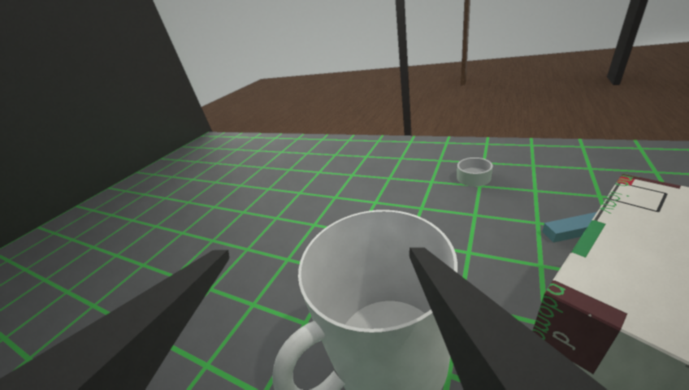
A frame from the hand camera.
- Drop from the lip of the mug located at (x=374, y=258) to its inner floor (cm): 9.3
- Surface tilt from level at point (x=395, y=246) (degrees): 89
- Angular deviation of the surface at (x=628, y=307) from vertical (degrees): 90
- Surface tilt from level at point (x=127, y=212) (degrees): 0
